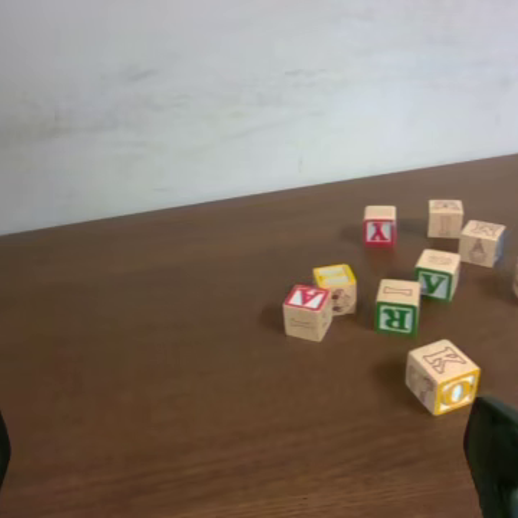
Input: Tell me whether the yellow-faced cube at (333, 278) is left or right of the end effector.
[A] left
[B] right
Output: B
Input: How far to go forward till I'm level with the yellow-faced cube at (333, 278)?
[A] 12 cm
[B] 40 cm
[C] 18 cm
[D] 27 cm
Output: D
